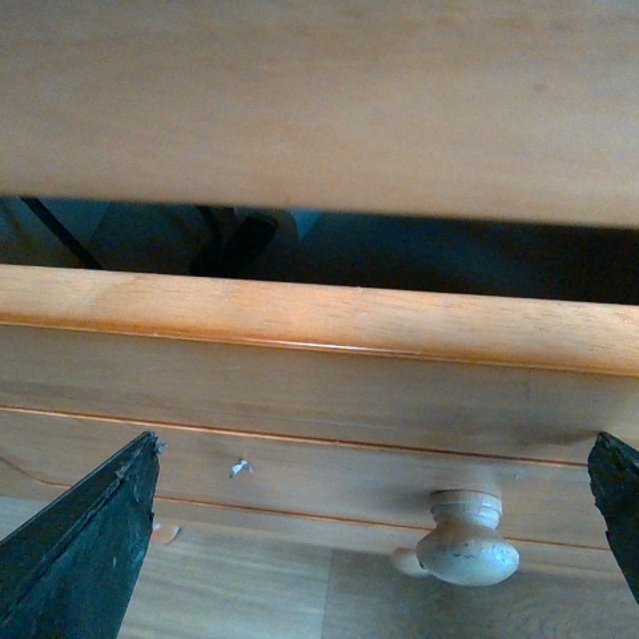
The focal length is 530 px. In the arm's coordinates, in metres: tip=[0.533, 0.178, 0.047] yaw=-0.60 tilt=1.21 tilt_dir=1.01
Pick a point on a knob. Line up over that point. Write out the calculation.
Knob: pixel (466, 537)
Going straight down, the gripper lands at: (361, 444)
Error right in the picture ≈ 0.021 m
Error up in the picture ≈ -0.008 m
Picture right, in the arm's axes = (cos(yaw), sin(yaw)) = (cos(-0.60), sin(-0.60)) = (0.825, -0.565)
Picture up, in the arm's axes = (-sin(yaw), cos(yaw)) = (0.565, 0.825)
Move = error right · picture right + error up · picture up = 0.021 · (0.825, -0.565) + (-0.008) · (0.565, 0.825) = (0.013, -0.018) m
Target = tip + move = (0.533, 0.178) + (0.013, -0.018) = (0.546, 0.160) m
Length of the move = √(0.013² + (-0.018)²) = 0.022 m
Lined up already (within 0.02 m)? 0.022 ≥ 0.02, so no
